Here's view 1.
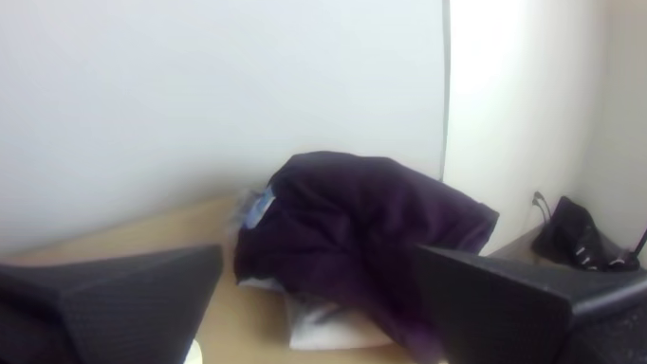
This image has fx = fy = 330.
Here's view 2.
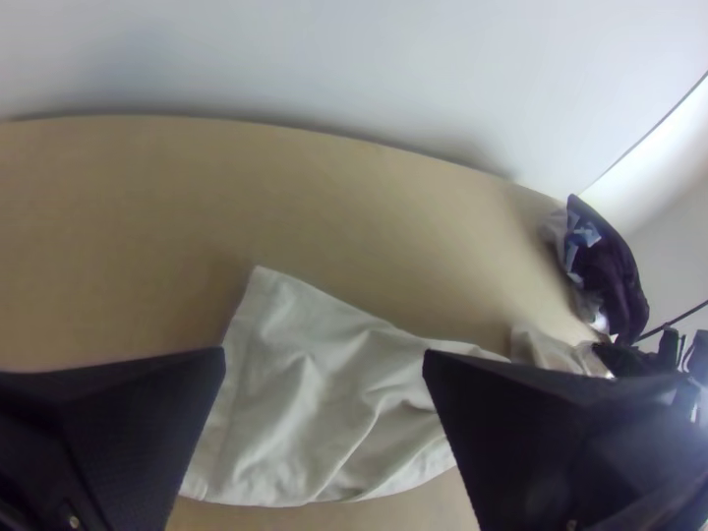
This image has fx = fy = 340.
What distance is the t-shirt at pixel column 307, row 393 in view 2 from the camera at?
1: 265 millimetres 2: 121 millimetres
1: 265 millimetres
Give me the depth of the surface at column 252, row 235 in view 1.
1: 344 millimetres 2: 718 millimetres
1: 344 millimetres
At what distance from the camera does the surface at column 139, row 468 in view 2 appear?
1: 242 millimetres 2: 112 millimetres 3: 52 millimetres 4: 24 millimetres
3: 52 millimetres
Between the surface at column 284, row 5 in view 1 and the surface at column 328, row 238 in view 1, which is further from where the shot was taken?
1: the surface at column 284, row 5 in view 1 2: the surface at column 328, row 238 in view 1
1: the surface at column 284, row 5 in view 1
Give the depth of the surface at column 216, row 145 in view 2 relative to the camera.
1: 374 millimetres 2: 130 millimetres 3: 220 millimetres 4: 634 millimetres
1: 374 millimetres
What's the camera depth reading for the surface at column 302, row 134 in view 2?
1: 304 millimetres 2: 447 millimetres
2: 447 millimetres
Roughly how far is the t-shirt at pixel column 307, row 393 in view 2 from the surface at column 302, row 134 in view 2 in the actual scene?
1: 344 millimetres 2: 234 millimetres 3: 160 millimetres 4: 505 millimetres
1: 344 millimetres
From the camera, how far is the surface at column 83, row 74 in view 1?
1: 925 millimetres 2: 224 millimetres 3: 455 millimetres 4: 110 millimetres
3: 455 millimetres
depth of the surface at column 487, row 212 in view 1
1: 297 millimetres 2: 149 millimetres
1: 297 millimetres
